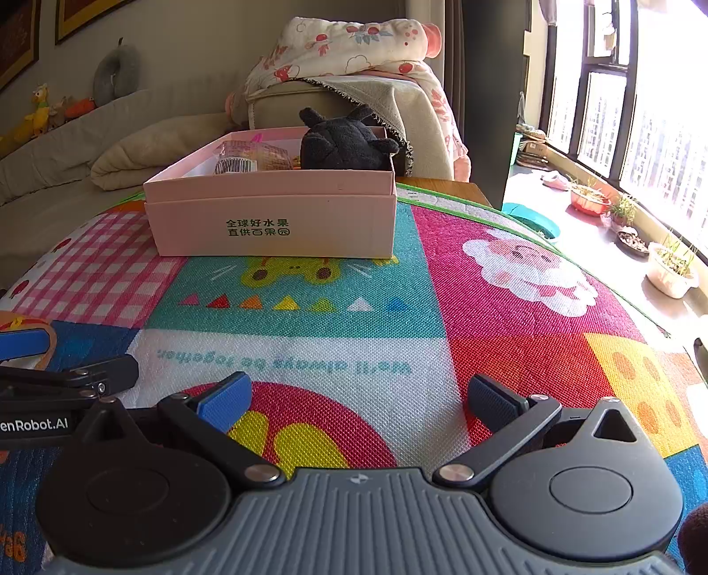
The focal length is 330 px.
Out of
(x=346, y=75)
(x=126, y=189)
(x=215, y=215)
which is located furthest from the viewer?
(x=126, y=189)

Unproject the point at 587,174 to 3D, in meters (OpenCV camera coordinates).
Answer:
(1.833, -0.997, 2.050)

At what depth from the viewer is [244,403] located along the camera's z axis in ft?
0.403

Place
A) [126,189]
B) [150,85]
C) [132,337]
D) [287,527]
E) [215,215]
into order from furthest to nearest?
1. [150,85]
2. [126,189]
3. [215,215]
4. [132,337]
5. [287,527]

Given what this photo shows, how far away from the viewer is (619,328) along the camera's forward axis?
0.615ft

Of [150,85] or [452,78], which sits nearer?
[452,78]

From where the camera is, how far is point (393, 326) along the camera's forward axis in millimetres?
186

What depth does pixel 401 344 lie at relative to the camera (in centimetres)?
17.5

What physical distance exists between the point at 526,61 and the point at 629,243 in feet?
7.655

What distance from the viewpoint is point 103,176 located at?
61.3cm

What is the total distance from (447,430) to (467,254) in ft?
0.512

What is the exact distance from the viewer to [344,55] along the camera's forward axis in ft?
1.295

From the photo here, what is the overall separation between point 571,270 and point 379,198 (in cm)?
17.9

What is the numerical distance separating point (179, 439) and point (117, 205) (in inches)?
16.97

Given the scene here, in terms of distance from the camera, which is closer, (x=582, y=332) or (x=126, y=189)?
(x=582, y=332)

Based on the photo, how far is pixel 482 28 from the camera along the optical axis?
62.5cm

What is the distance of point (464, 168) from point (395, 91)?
0.395 m

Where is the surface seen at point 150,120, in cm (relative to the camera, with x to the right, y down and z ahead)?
(-74.1, -63.1, 87.0)

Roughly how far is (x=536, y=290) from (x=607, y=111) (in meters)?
2.840

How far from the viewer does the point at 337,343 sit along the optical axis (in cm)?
17.6

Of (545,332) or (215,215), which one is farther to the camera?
(215,215)

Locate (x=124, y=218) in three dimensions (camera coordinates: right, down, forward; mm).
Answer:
(-281, -96, 314)

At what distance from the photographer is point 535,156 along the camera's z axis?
8.509 feet
